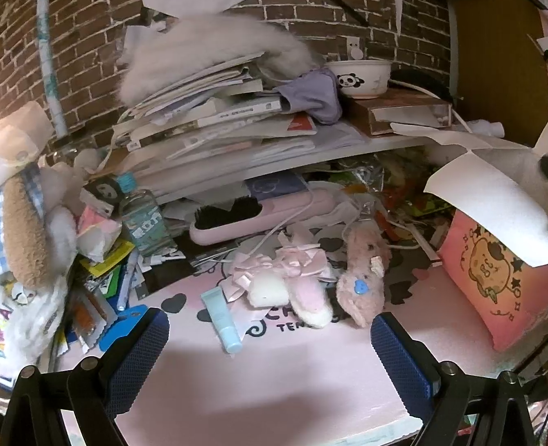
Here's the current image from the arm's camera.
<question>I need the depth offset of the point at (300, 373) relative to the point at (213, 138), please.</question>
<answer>I'd say -0.153m.</answer>
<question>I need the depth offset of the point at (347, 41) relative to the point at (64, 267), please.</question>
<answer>I'd say 0.325m.</answer>
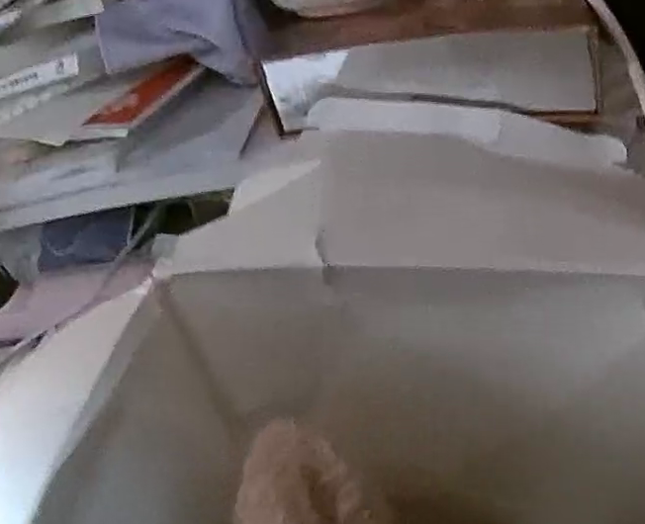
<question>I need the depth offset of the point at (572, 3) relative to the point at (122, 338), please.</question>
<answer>I'd say 0.127m.</answer>
